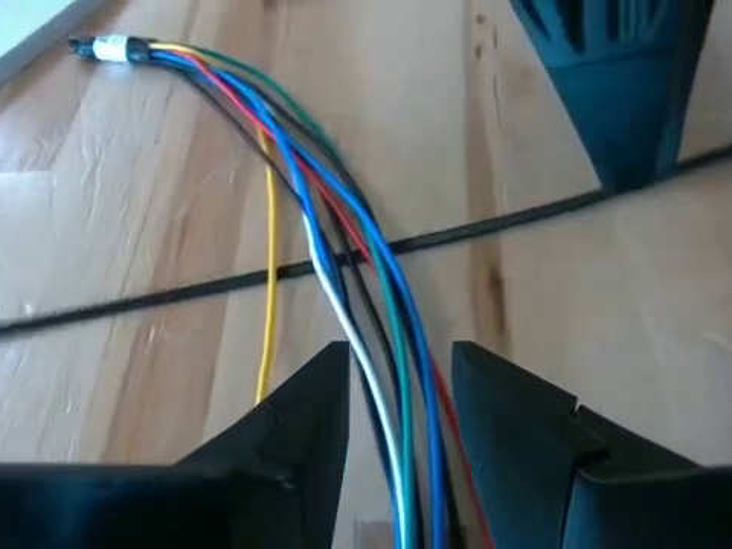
* **horizontal and vertical gripper correction for the zipties at <304, 273> (m):** left by 0.026, up by 0.002
* **the zipties at <304, 273> forward offset from fingertips along the tool axis (m):** 0.056
